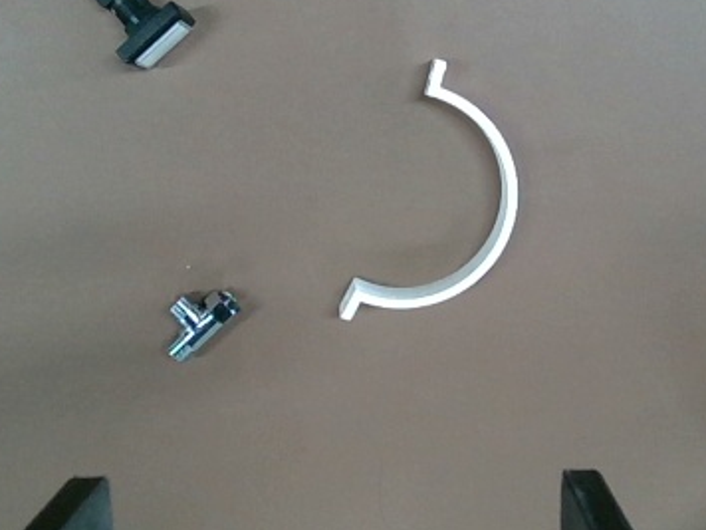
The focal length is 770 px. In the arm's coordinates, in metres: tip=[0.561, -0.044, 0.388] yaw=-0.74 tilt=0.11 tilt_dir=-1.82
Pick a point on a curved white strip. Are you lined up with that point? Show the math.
Curved white strip: at (363, 292)
Going straight down, the gripper lands at: (346, 190)
Gap right in the image ≈ 0.010 m
Gap up in the image ≈ -0.072 m
Image right, in the arm's axes = (cos(yaw), sin(yaw)) = (cos(-0.74), sin(-0.74)) = (0.738, -0.674)
Image up, in the arm's axes = (-sin(yaw), cos(yaw)) = (0.674, 0.738)
Move = gap right · image right + gap up · image up = 0.010 · (0.738, -0.674) + (-0.072) · (0.674, 0.738) = (-0.041, -0.060) m
Goal = tip + move = (0.561, -0.044) + (-0.041, -0.060) = (0.520, -0.104) m
Length of the move = √((-0.041)² + (-0.060)²) = 0.073 m
Lined up (within 0.02 m)? 0.073 ≥ 0.02, so no
